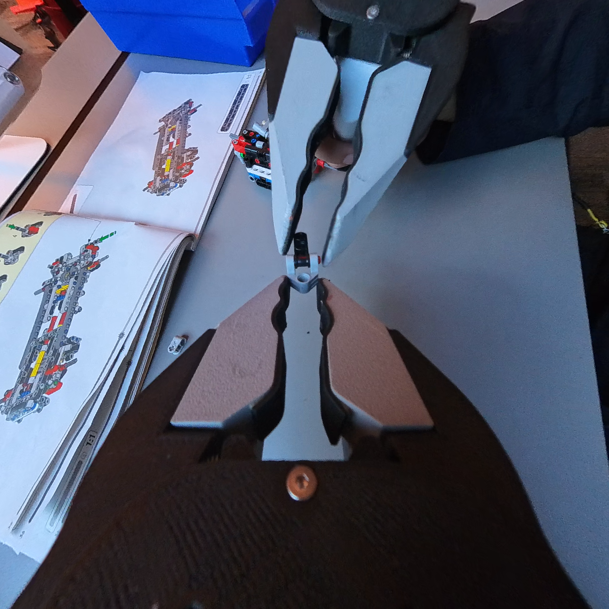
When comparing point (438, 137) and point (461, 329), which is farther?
point (438, 137)

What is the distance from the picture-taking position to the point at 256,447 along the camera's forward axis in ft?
0.58

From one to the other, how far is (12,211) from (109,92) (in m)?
0.22

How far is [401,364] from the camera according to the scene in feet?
0.26

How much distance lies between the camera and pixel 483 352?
0.595ft

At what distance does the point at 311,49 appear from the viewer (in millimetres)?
123

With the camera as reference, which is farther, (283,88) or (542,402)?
(542,402)

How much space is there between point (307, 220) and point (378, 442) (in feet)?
0.72

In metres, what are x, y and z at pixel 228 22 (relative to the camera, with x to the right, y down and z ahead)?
(-0.090, -0.335, 0.304)

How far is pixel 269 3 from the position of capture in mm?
315

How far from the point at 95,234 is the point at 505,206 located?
1.252ft

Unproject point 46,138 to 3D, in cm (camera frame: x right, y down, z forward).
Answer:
(-37.1, -23.8, 36.7)

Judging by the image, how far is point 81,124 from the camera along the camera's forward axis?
36.5 cm

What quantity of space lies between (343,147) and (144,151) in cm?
27.2

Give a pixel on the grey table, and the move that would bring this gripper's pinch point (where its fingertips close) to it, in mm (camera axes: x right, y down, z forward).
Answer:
[461, 296], offset (122, 9, 45)

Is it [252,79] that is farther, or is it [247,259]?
[252,79]

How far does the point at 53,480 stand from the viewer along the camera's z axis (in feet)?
0.56

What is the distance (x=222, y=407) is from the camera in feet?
0.22
